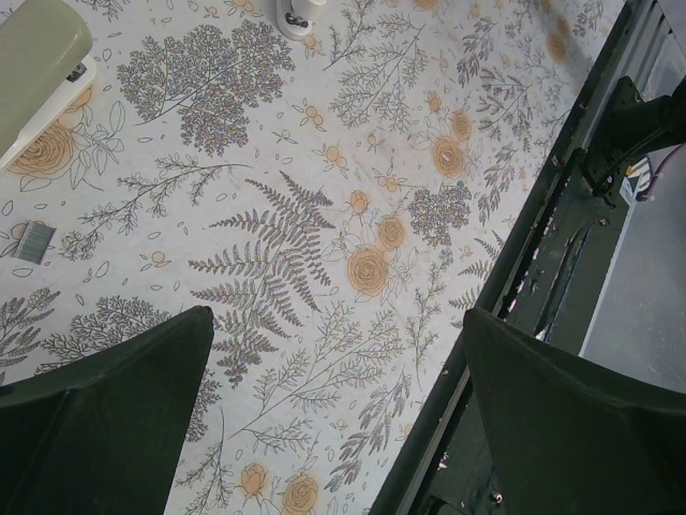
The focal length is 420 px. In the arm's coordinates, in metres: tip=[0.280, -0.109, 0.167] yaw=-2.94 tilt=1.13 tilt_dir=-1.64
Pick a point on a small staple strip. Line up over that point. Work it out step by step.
Small staple strip: at (34, 241)
Where the gripper would land: (227, 326)
Offset right in the image ≈ -0.112 m
Offset up in the image ≈ 0.045 m
Image right, in the arm's axes = (cos(yaw), sin(yaw)) = (cos(-2.94), sin(-2.94)) = (-0.980, -0.200)
Image up, in the arm's axes = (-sin(yaw), cos(yaw)) = (0.200, -0.980)
Move = offset right × image right + offset up × image up = -0.112 × (-0.980, -0.200) + 0.045 × (0.200, -0.980) = (0.119, -0.022) m
Target = tip + move = (0.280, -0.109) + (0.119, -0.022) = (0.399, -0.131) m
Distance to move = √(0.119² + (-0.022)²) = 0.121 m
Lined up already (within 0.02 m)? 0.121 ≥ 0.02, so no
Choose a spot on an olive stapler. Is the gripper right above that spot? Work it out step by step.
Olive stapler: at (38, 55)
Where the gripper would land: (227, 326)
Offset right in the image ≈ -0.113 m
Offset up in the image ≈ 0.127 m
Image right, in the arm's axes = (cos(yaw), sin(yaw)) = (cos(-2.94), sin(-2.94)) = (-0.980, -0.200)
Image up, in the arm's axes = (-sin(yaw), cos(yaw)) = (0.200, -0.980)
Move = offset right × image right + offset up × image up = -0.113 × (-0.980, -0.200) + 0.127 × (0.200, -0.980) = (0.136, -0.102) m
Target = tip + move = (0.280, -0.109) + (0.136, -0.102) = (0.416, -0.211) m
Distance to move = √(0.136² + (-0.102)²) = 0.170 m
Lined up (within 0.02 m)? 0.170 ≥ 0.02, so no
